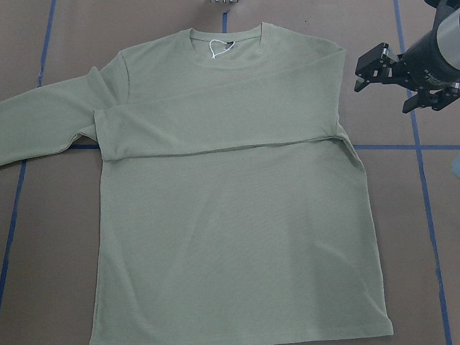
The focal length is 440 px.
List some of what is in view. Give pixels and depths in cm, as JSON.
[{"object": "olive green long-sleeve shirt", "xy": [231, 214], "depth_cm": 85.0}]
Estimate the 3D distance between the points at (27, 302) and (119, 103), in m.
0.43
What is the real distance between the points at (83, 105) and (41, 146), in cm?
12.2
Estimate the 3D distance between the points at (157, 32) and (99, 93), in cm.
20.3
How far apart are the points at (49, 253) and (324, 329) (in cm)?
52.3
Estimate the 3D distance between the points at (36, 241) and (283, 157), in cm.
50.3
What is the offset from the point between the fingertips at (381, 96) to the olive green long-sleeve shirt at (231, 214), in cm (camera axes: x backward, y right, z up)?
-13.0, -24.6, -19.8
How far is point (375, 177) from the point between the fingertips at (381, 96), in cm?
20.8
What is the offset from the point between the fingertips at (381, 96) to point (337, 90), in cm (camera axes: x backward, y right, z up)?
-21.4, -2.2, 6.3
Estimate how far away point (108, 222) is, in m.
0.83
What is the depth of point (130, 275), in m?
0.80
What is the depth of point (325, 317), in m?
0.78
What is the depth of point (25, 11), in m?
1.02
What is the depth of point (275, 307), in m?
0.78
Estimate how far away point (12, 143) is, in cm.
89.5
